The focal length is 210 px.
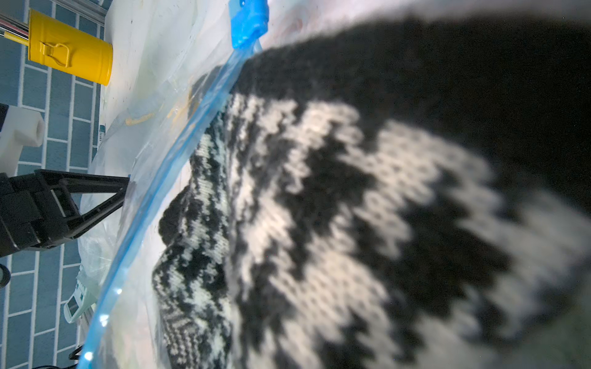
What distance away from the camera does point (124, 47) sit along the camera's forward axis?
1.313ft

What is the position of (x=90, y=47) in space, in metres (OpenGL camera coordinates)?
(-0.432, 0.279, -0.433)

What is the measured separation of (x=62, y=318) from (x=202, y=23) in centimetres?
78.7

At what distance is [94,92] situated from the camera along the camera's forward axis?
1.865 ft

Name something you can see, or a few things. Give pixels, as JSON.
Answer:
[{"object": "knit", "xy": [351, 208]}]

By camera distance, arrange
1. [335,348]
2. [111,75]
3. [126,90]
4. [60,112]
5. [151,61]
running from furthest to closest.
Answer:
[60,112], [111,75], [126,90], [151,61], [335,348]

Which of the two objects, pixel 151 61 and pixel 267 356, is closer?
pixel 267 356

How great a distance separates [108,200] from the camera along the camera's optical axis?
23.2cm

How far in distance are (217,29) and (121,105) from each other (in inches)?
12.93

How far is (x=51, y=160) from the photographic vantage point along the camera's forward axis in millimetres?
521

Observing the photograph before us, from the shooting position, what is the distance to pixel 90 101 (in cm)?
56.5

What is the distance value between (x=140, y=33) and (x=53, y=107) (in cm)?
39.2

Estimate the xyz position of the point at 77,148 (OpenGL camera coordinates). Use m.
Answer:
(-0.588, 0.106, -0.555)

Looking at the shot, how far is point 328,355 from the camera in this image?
50mm

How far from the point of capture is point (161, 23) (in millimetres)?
286

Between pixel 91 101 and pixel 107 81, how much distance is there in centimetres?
16.2

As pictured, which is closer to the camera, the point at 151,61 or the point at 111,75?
the point at 151,61

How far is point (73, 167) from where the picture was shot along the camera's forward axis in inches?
21.73
